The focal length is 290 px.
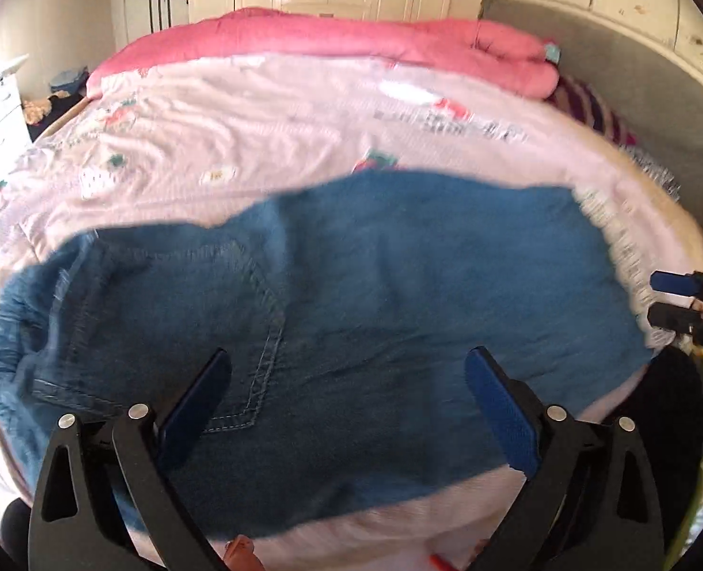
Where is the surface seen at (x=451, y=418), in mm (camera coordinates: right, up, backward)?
(47, -62, -121)

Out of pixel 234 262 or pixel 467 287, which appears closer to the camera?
pixel 234 262

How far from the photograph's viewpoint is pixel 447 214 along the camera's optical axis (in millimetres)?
187

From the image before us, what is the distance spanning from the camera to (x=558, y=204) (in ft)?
0.729

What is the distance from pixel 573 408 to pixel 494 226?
135 mm

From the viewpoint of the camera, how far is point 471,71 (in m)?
0.611

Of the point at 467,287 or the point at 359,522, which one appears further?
the point at 467,287

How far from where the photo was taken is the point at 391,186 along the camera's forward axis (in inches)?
7.61

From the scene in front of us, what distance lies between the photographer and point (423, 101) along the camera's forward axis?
39.3cm

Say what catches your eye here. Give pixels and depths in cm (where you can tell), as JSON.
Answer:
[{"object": "rolled pink duvet", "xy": [347, 39], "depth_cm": 51.9}, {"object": "grey headboard", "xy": [622, 77]}, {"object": "pink strawberry-print bedspread", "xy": [274, 125], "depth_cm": 29.0}]

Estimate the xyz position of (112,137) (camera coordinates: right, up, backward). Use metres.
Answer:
(-0.333, 0.202, -0.265)

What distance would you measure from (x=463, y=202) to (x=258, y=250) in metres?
0.148

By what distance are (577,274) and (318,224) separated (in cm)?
20.1

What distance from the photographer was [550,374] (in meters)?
0.137

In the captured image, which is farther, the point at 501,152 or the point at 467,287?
the point at 501,152

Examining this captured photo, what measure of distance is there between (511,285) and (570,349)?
0.199 feet

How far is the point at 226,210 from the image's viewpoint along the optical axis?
0.196 meters

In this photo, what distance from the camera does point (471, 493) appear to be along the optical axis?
0.396 feet
